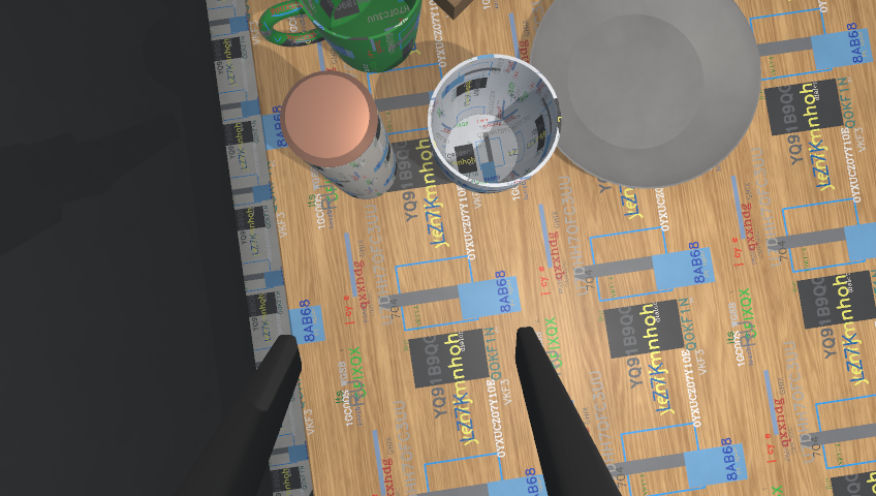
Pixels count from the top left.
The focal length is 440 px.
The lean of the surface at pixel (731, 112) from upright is 65 deg.
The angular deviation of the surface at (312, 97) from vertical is 90 deg.
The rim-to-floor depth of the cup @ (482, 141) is 77 mm.
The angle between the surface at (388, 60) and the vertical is 7 deg.
